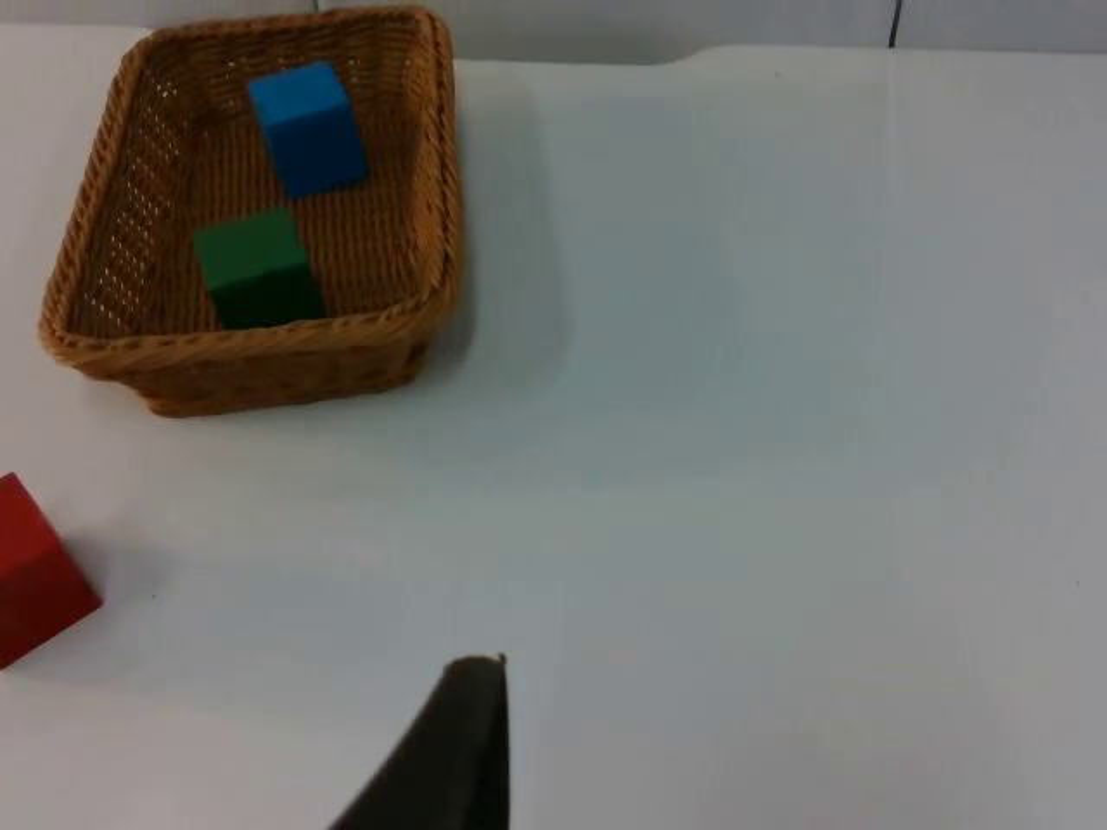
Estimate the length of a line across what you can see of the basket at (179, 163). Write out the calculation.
Actual size ≈ 19.6 cm
Edges: (69, 225), (459, 200)
Apparent size = √((459 - 69)² + (225 - 200)²) = 391 px
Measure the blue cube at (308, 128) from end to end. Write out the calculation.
Actual size ≈ 7.0 cm
Edges: (289, 69), (329, 189)
Apparent size = √((329 - 289)² + (189 - 69)²) = 126 px
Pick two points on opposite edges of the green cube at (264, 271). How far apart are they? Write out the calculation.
Actual size ≈ 4.8 cm
Edges: (206, 287), (306, 260)
Apparent size = √((306 - 206)² + (287 - 260)²) = 104 px
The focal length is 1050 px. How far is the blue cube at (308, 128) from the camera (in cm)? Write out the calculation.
Distance = focal length × actual size / apparent size = 1050 × 7.0 / 126 = 58.3 cm
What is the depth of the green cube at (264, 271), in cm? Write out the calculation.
Distance = focal length × actual size / apparent size = 1050 × 4.8 / 104 = 48.5 cm
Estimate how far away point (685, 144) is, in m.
0.65
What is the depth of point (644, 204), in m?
0.62
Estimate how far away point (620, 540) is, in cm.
46.6
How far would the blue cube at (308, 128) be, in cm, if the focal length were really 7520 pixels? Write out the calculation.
Distance = focal length × actual size / apparent size = 7520 × 7.0 / 126 = 417.8 cm
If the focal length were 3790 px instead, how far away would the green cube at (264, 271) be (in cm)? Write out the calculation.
Distance = focal length × actual size / apparent size = 3790 × 4.8 / 104 = 174.9 cm
